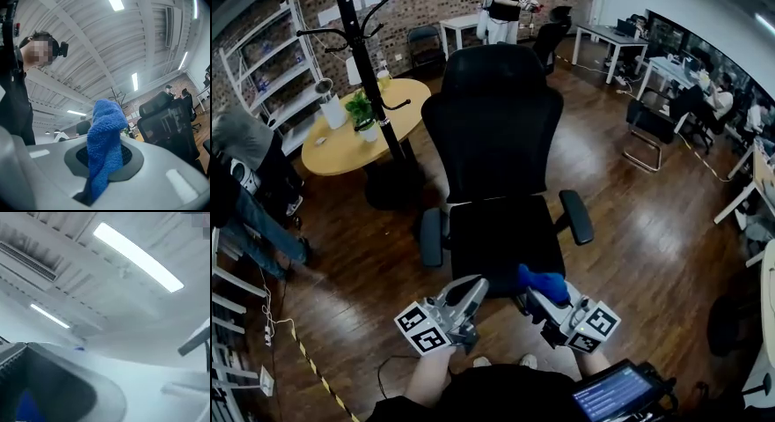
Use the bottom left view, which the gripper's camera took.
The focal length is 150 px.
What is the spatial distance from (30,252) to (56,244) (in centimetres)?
88.0

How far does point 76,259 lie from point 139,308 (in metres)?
1.628

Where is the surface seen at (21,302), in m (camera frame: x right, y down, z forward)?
(-2.013, -0.272, 3.583)

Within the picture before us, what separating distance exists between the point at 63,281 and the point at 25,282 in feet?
2.625

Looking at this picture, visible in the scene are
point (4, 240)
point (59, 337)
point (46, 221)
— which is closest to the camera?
point (46, 221)

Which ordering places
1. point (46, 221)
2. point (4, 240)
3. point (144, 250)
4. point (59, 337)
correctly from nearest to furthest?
point (144, 250) < point (46, 221) < point (4, 240) < point (59, 337)

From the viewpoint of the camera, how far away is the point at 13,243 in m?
2.340

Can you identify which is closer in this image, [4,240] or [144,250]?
[144,250]

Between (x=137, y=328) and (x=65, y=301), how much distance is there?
156.1cm

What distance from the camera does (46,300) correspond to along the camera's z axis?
11.338 ft

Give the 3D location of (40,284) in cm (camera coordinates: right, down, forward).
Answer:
(-116.1, -57.8, 273.2)

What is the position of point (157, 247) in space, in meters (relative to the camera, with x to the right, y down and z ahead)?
(0.712, -0.807, 2.005)

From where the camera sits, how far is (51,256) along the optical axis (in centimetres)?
249.5

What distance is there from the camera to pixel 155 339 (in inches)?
119.35

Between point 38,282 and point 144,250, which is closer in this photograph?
point 144,250

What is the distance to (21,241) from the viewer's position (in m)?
2.262

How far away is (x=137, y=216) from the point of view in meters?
1.674

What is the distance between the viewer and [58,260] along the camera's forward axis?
2552 mm

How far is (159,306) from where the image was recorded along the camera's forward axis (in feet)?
9.309

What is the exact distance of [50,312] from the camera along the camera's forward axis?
11.343ft

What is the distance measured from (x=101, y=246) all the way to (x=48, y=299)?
1845mm

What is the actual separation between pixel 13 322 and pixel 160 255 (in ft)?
11.316

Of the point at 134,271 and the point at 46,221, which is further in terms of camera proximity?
the point at 134,271
